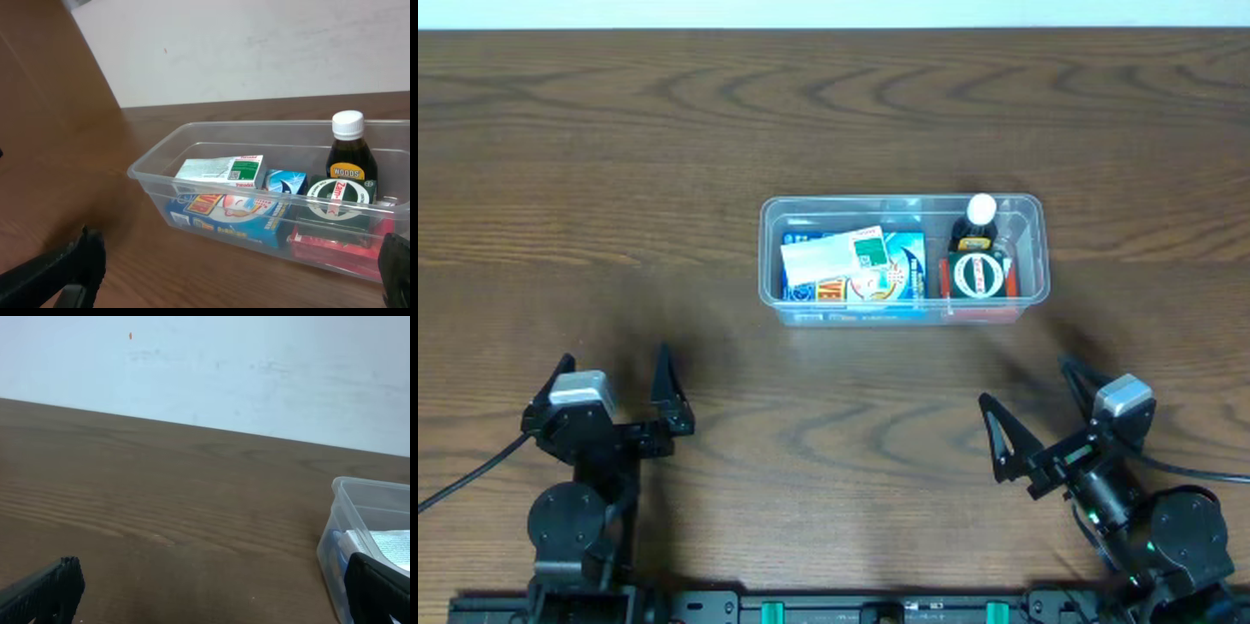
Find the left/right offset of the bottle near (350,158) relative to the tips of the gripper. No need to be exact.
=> 11 centimetres to the right
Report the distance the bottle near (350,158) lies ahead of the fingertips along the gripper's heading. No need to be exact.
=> 18 centimetres
